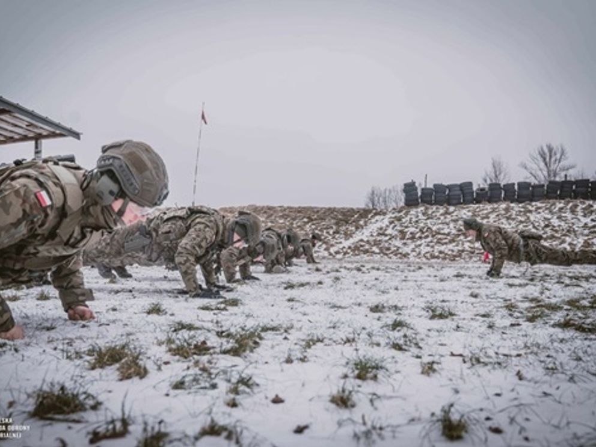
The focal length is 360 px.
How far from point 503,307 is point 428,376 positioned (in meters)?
3.74

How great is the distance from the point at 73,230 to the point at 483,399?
145 inches

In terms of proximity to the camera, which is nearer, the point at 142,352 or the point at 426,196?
the point at 142,352

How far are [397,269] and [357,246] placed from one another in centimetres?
1198

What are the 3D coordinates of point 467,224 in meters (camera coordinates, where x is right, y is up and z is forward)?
(5.26, -0.04, 11.28)

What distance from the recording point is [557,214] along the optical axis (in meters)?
28.0

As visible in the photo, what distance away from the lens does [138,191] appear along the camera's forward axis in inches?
135

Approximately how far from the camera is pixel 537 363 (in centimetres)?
269

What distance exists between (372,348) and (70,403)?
225cm

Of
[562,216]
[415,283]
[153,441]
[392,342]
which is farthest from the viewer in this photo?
[562,216]

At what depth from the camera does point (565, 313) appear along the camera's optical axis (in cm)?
490

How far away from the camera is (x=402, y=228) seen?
28748 mm

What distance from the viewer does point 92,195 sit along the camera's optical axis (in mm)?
3407

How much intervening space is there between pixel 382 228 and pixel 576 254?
18.7 metres

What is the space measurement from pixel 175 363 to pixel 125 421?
0.98 m

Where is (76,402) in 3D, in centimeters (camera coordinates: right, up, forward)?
(-111, -89, 173)

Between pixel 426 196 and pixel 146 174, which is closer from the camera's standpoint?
pixel 146 174

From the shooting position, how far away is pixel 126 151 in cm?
350

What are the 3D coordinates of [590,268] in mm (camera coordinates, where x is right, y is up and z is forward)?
(11568, -1787, 14537)

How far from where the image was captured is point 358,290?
757 cm

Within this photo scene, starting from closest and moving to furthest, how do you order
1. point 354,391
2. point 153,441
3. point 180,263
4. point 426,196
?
point 153,441 < point 354,391 < point 180,263 < point 426,196

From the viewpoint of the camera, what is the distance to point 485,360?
2792mm

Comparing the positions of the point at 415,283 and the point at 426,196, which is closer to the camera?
the point at 415,283
